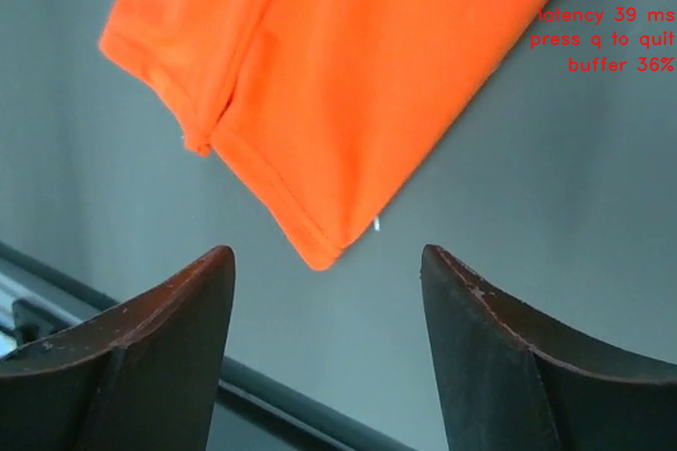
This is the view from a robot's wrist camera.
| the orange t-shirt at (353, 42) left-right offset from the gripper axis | 10 mm right |
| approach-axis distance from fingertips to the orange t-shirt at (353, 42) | 108 mm |
